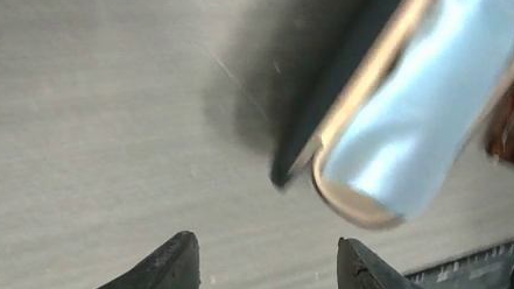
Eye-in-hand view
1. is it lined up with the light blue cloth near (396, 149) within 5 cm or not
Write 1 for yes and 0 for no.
0
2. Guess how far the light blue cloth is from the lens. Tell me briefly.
Around 25.9 cm.
